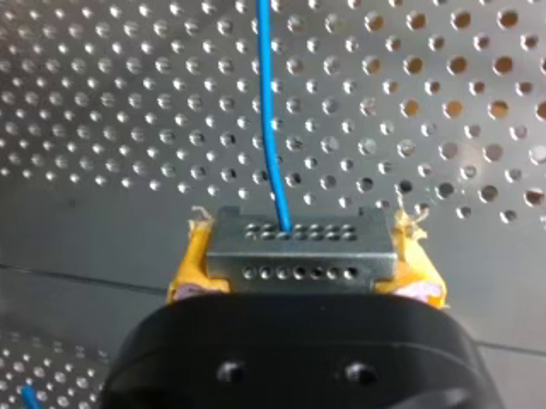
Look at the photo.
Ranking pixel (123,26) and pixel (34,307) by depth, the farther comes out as pixel (34,307).
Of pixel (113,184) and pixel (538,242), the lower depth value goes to pixel (538,242).
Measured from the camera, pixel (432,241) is 11.0 inches away.
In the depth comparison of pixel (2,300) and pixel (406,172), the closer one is pixel (406,172).
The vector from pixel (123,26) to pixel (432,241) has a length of 8.9 inches.
